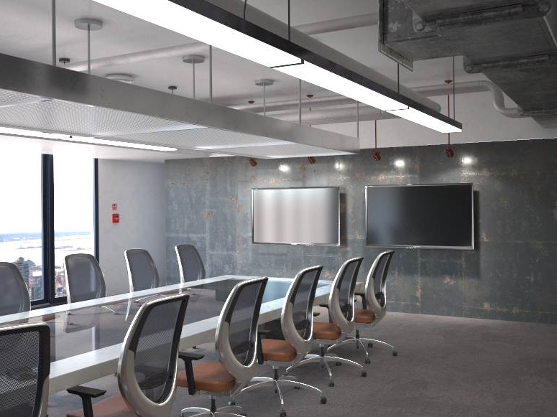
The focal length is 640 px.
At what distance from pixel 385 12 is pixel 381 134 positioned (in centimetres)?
594

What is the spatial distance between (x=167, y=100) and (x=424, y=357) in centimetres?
411

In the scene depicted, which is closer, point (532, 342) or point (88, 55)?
point (88, 55)

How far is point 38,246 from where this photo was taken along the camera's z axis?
10483 mm

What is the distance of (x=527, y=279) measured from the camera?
8.95 metres

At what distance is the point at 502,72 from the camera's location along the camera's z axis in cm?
501

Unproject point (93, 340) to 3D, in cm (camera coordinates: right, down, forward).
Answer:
(-127, 90, 432)

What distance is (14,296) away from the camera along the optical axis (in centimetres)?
574

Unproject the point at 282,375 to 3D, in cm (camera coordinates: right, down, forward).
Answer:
(4, 159, 607)

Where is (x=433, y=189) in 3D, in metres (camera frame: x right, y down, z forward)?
(2.28, -0.27, 9.42)

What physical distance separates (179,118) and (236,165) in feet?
21.1

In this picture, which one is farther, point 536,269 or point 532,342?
point 536,269

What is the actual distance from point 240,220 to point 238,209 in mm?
193

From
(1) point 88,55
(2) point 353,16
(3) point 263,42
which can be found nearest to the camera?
(3) point 263,42

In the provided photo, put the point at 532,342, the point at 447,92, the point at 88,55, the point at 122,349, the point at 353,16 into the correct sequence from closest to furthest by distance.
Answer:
the point at 122,349 → the point at 353,16 → the point at 88,55 → the point at 532,342 → the point at 447,92

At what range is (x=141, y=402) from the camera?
3476 millimetres

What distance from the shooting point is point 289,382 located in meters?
5.39

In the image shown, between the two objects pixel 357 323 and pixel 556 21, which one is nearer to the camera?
pixel 556 21

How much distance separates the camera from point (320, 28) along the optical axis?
535cm

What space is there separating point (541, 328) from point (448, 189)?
2.25m

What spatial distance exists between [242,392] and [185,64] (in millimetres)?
4066

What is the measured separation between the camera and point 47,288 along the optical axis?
10620 mm

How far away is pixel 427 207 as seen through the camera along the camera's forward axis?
947cm
